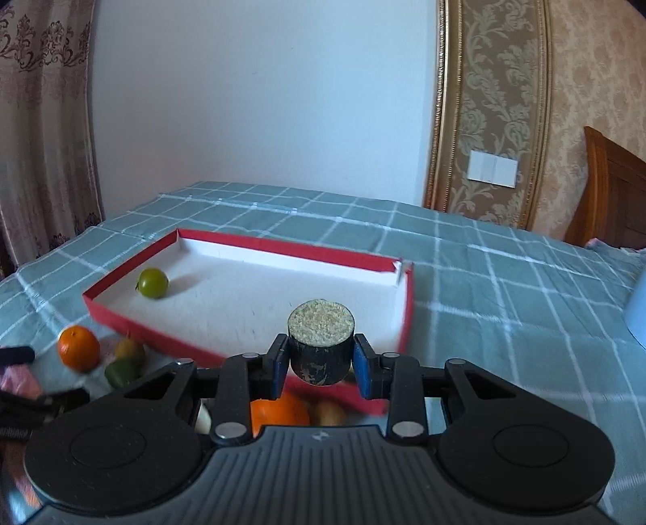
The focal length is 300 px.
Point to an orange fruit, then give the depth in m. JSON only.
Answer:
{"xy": [279, 412], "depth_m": 0.165}

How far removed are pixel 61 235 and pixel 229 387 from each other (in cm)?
121.7

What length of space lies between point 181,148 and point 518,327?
3.432ft

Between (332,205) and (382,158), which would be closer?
(332,205)

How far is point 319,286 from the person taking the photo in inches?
13.78

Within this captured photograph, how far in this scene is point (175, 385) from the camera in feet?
0.235

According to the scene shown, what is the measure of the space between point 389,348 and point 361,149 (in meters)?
0.754

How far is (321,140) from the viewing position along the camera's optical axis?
86.7cm

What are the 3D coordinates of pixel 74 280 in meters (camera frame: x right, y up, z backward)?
(-0.358, -0.015, -0.334)

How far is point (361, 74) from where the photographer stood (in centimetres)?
76.1

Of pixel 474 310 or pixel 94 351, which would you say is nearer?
pixel 94 351

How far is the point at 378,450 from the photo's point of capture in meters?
0.050

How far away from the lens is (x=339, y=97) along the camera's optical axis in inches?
31.55

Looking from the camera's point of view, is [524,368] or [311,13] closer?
[524,368]

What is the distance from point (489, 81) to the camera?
655 millimetres

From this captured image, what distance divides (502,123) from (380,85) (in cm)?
39.0

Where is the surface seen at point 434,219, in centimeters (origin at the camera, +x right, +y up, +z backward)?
(23.7, 10.3, -59.1)

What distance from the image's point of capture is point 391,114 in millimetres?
814
